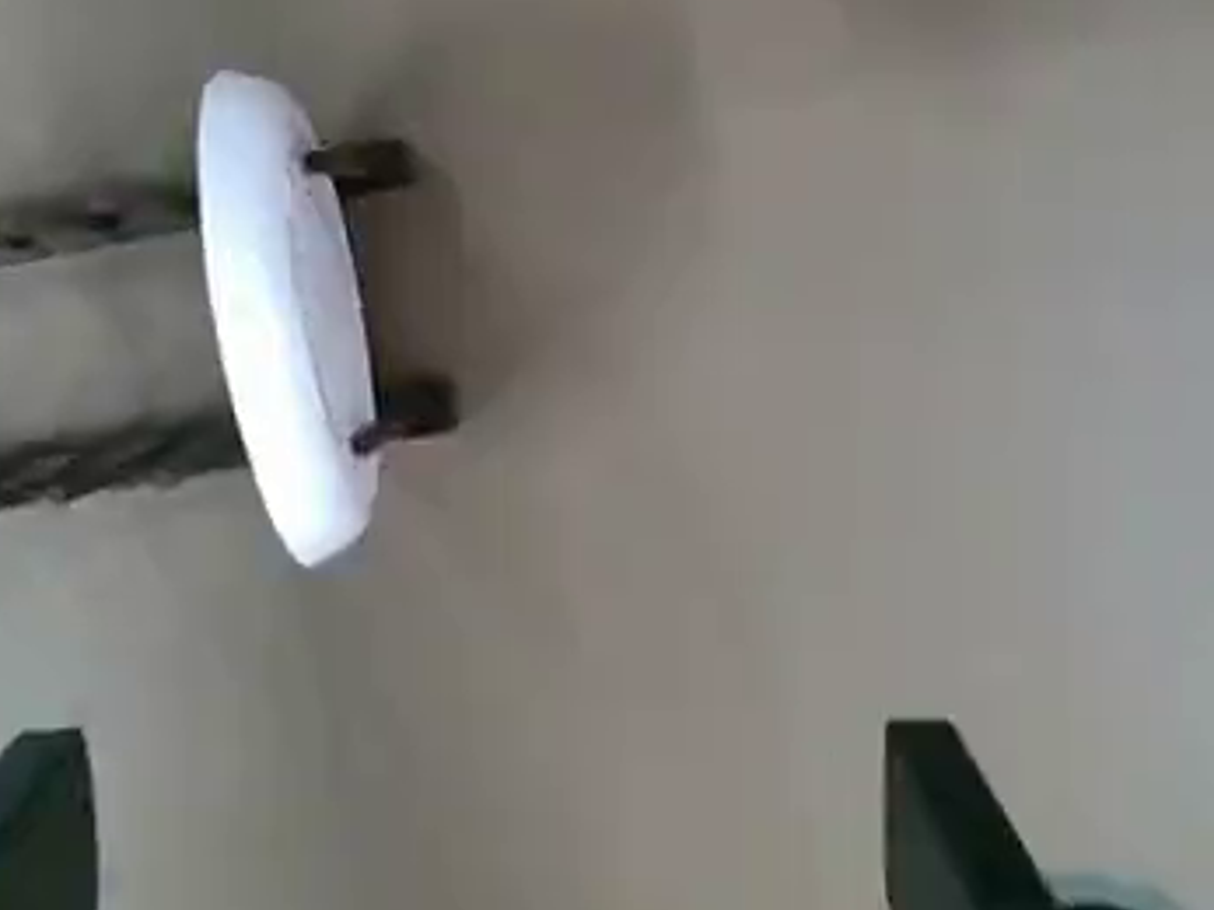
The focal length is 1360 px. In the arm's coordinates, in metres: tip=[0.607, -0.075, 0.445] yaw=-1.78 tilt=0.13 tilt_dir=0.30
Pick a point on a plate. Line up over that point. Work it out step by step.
Plate: pixel (285, 316)
Going straight down, the gripper lands at: (626, 383)
Offset right in the picture ≈ -0.101 m
Offset up in the picture ≈ 0.038 m
Picture right, in the arm's axes = (cos(yaw), sin(yaw)) = (cos(-1.78), sin(-1.78)) = (-0.208, -0.978)
Picture up, in the arm's axes = (-sin(yaw), cos(yaw)) = (0.978, -0.208)
Move = offset right × picture right + offset up × picture up = -0.101 × (-0.208, -0.978) + 0.038 × (0.978, -0.208) = (0.058, 0.091) m
Target = tip + move = (0.607, -0.075) + (0.058, 0.091) = (0.665, 0.016) m
Length of the move = √(0.058² + 0.091²) = 0.108 m
Lined up to begin with (within 0.02 m)? 0.108 ≥ 0.02, so no
